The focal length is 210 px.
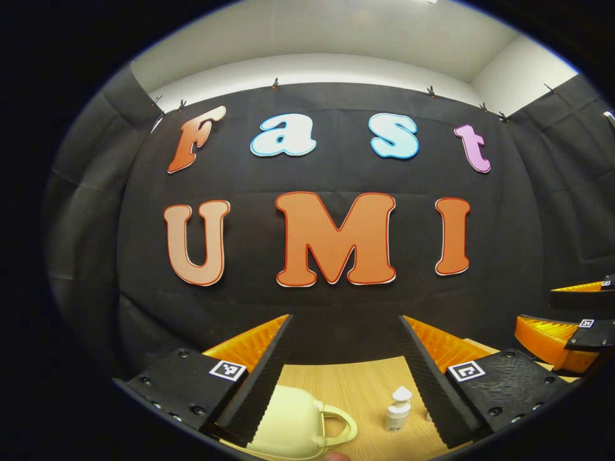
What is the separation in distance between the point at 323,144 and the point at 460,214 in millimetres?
593

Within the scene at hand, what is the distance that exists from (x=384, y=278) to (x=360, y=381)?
1.434ft

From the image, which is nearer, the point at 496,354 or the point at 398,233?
the point at 496,354

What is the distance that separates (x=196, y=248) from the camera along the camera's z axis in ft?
2.18

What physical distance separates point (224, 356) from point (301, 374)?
28.43 inches

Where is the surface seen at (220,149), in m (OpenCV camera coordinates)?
(-0.340, -0.336, 0.664)

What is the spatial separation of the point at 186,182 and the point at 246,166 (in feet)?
0.86

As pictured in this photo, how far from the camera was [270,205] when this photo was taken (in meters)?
0.65

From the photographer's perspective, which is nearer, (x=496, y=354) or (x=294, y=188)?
(x=496, y=354)

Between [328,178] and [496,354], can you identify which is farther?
[328,178]

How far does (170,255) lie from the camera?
26.04 inches

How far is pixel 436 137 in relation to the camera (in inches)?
24.87

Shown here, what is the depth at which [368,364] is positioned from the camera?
24.11 inches

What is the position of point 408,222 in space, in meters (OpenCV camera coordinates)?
(0.340, -0.032, 0.633)

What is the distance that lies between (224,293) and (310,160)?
1.951ft

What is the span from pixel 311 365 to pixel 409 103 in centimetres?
129.6

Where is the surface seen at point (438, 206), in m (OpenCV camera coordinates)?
(0.466, -0.103, 0.624)

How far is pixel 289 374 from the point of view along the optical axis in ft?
1.88

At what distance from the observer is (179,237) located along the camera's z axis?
2.162 feet

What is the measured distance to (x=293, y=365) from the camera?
2.102ft

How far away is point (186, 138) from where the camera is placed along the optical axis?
677 millimetres
